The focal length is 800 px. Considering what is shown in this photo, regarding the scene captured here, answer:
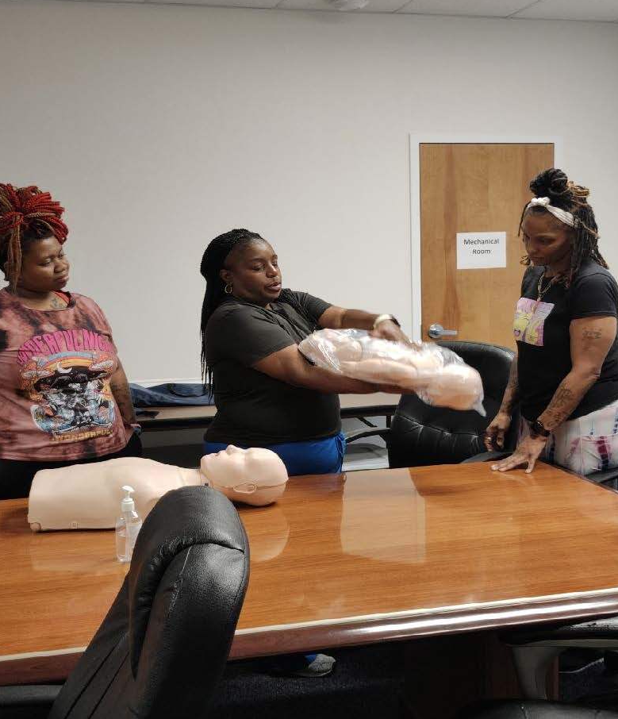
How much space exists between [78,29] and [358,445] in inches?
108

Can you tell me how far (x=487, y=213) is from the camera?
4.98 meters

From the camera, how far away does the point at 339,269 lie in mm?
4767

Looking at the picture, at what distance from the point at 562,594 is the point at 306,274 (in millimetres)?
3367

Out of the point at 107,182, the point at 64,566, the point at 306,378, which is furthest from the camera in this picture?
the point at 107,182

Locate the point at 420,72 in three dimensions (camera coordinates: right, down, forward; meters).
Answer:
(0.67, -1.73, 4.79)

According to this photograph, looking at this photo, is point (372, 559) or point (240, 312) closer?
point (372, 559)

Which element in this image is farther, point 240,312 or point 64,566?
point 240,312

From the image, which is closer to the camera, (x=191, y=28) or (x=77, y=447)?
(x=77, y=447)

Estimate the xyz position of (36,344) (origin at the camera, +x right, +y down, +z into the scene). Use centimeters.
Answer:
(-81, -4, 236)

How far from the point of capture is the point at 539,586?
158cm

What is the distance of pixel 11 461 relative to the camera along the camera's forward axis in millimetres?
2348

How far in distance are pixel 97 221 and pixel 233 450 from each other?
8.81 feet

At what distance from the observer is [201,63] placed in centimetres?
443

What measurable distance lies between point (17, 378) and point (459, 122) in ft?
11.3

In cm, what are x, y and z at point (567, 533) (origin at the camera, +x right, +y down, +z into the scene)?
(60, 41, 186)

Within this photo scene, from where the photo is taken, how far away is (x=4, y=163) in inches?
166

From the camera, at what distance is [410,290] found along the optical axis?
490cm

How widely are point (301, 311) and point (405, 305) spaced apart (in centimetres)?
231

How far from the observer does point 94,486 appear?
6.31 ft

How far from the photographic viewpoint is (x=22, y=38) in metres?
4.16

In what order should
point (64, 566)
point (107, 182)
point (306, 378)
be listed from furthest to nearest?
point (107, 182) → point (306, 378) → point (64, 566)

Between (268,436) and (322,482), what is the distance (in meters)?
0.21
